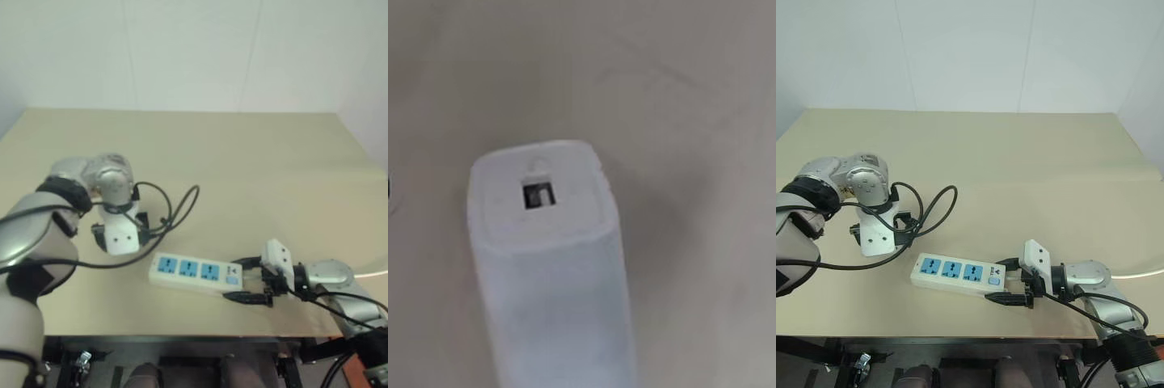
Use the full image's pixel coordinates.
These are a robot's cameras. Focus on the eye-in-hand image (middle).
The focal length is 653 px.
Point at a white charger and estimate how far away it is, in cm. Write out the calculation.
Position in the image: (553, 311)
Opposite edges: (486, 322), (629, 301)
Span in the image = √((629 − 486)² + (322 − 301)²) = 145 px
Actual span ≈ 2.3 cm
Depth = focal length × actual span ÷ span in the image = 653 × 2.3 ÷ 145 = 10.4 cm
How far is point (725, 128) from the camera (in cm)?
12.1
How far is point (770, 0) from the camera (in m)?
0.113
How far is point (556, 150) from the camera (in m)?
0.111
